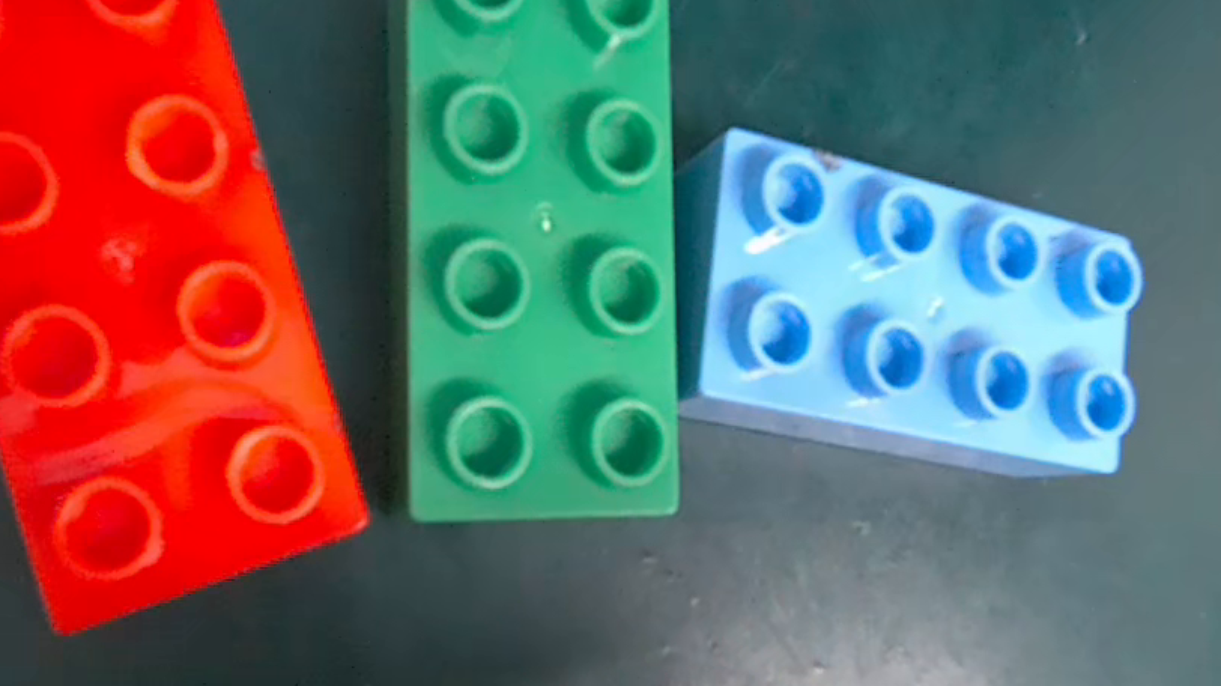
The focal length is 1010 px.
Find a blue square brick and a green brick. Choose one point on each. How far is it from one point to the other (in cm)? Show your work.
Blue square brick: at (892, 315), depth: about 12.6 cm
Green brick: at (531, 26), depth: about 11.4 cm
Difference across the image: about 5.3 cm
Depth difference = 12.6 - 11.4 = 1.2 cm
Distance = sqrt(difference across the image^2 + depth difference^2) = sqrt(5.3^2 + 1.2^2) = 5.4 cm
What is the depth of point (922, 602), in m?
0.146
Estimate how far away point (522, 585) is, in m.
0.128
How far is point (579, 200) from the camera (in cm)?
11.4
